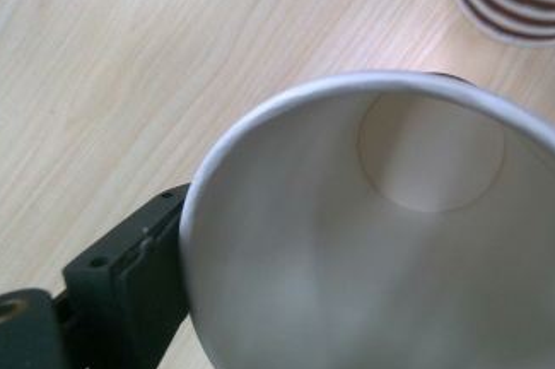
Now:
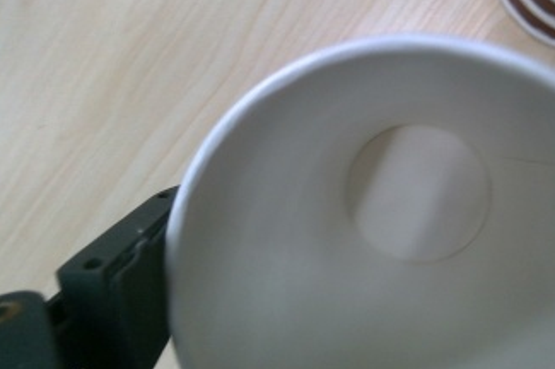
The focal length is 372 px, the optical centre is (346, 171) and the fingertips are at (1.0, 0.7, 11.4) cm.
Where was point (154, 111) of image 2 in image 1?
[156, 98]
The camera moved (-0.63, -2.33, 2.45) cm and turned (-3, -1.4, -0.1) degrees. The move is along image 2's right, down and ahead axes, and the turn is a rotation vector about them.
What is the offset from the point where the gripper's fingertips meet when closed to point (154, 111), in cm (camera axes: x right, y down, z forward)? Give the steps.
In image 1: (156, 98)
Lens distortion: small
Corrected for the turn = (156, 98) rotated by (3, 1.4, 0.1) degrees = (165, 78)
Shift in y = 78 − 111 = -33 px
Pixels from centre = 78 − 171 = -93 px
Depth = (focal length × move down − pixels from centre × move ahead) ÷ shift = (372 × (-2.33) − (-93) × 2.45) ÷ (-33) = (-866.76 − (-227.85)) ÷ (-33) = -638.91 ÷ (-33) = 19.4 cm
Right of the camera = (x − centre x) × depth ÷ focal length = (154 − 346) × 19.4 ÷ 372 = -10.0 cm
Down from the camera = (y − centre y) × depth ÷ focal length = (111 − 171) × 19.4 ÷ 372 = -3.1 cm
Offset = (right, down, depth) − fingertips = (-10.0, -3.1, 19.4) − (1.0, 0.7, 11.4) = (-11.0, -3.8, 8.0) cm
Between the fingers? no
